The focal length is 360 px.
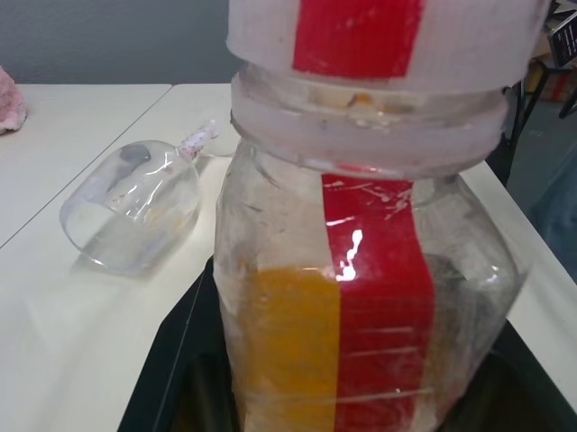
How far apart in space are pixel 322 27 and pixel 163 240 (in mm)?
225

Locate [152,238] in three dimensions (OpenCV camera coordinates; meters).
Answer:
(-0.099, 0.014, 0.256)

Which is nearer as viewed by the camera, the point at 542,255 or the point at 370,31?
the point at 370,31

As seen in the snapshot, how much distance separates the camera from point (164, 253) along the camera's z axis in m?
0.261

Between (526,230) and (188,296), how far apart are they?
0.962ft

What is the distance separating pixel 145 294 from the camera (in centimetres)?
23.1

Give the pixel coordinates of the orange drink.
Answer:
[289, 343]

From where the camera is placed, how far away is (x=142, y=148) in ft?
0.814

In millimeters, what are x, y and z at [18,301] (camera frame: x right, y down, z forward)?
(-176, 54, 227)

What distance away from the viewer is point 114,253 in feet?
0.804

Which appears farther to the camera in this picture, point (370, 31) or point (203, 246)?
point (203, 246)

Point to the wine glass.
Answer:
(135,211)

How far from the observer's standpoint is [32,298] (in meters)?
0.230

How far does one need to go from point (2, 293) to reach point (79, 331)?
72 mm

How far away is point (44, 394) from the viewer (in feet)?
0.586

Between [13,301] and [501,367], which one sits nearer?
[501,367]

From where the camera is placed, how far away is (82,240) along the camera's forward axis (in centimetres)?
23.5

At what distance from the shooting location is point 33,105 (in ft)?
1.691

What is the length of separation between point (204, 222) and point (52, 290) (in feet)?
0.370
